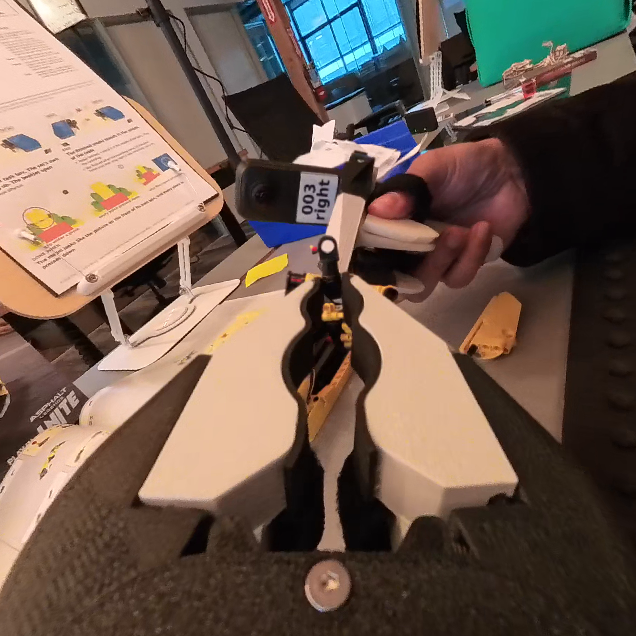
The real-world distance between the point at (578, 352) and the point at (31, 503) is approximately seventeen inches.
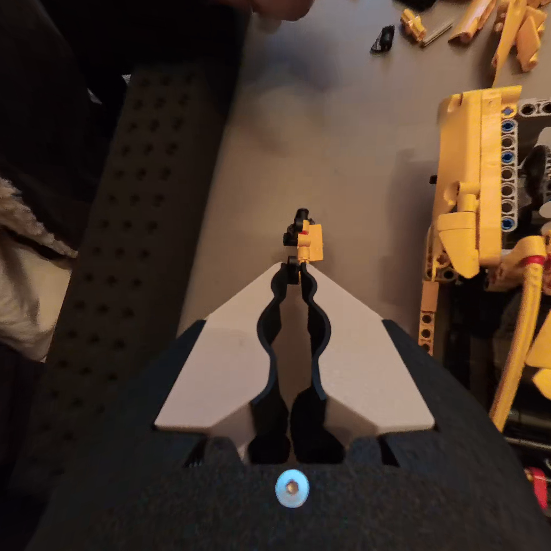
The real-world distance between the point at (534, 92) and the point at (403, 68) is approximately three inches.
